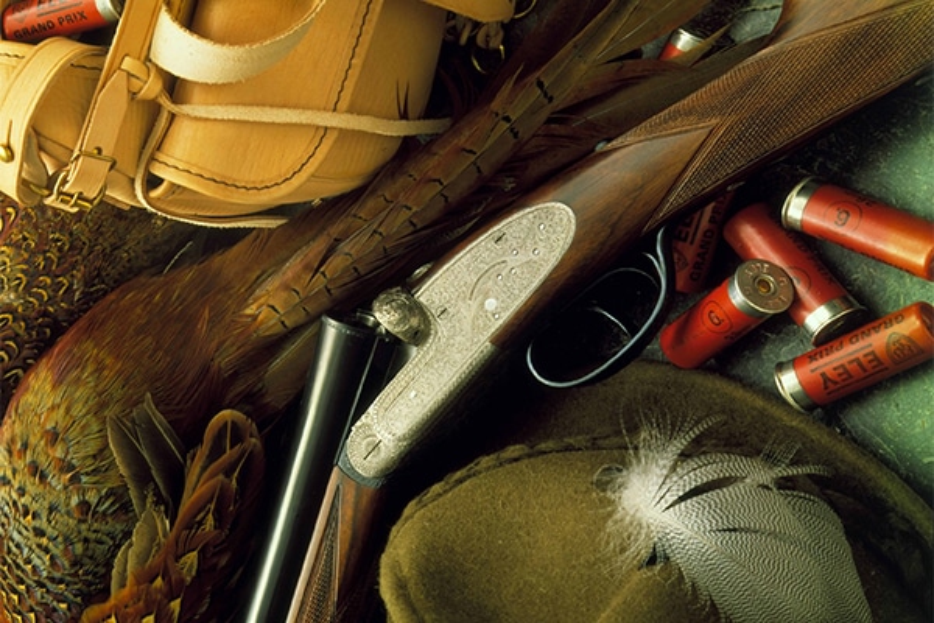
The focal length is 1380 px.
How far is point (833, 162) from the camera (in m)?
0.523
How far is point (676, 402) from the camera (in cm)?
54.3
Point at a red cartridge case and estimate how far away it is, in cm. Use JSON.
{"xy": [804, 271], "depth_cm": 51.3}
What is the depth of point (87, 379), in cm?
54.7
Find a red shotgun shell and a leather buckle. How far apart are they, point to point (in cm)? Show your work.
Red shotgun shell: pixel (861, 226), depth ≈ 49.6 cm
Leather buckle: pixel (78, 197), depth ≈ 49.3 cm
Gap in the image plane ≈ 28.1 cm
Depth gap = 49.6 - 49.3 = 0.3 cm
Straight-line distance = √(gap in the image plane² + depth gap²) = √(28.1² + 0.3²) = 28.1 cm
